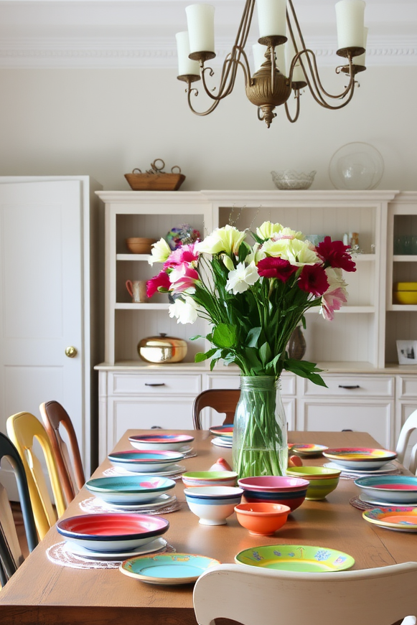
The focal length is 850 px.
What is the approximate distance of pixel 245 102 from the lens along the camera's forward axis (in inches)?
229

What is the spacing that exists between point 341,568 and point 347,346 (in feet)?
14.0

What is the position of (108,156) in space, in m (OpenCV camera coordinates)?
(-0.69, -1.06, 5.85)

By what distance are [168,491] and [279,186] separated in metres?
3.53

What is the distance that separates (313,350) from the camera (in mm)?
5904

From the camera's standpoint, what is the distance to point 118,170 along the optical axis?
5856 mm

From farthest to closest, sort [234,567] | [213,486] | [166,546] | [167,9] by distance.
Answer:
1. [167,9]
2. [213,486]
3. [166,546]
4. [234,567]

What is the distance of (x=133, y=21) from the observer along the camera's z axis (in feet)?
17.8

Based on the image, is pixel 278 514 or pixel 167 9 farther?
pixel 167 9

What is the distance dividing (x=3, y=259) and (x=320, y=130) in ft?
7.51

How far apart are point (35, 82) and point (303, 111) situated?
1.83 meters

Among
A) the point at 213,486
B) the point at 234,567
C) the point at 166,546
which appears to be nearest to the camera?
the point at 234,567

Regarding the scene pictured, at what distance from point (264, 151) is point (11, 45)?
71.7 inches

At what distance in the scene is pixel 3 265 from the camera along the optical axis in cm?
536

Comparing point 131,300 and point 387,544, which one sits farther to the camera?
point 131,300

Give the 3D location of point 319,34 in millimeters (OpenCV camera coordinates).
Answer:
(713, -1793, 5661)

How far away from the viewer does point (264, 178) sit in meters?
5.85

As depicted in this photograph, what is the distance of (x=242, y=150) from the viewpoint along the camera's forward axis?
19.2 feet

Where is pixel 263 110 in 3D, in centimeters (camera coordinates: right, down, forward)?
(17, -63, 274)

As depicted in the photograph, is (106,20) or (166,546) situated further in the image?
(106,20)

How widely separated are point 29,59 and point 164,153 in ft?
3.57

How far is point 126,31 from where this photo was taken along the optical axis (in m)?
5.65

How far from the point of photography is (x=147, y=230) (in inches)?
231
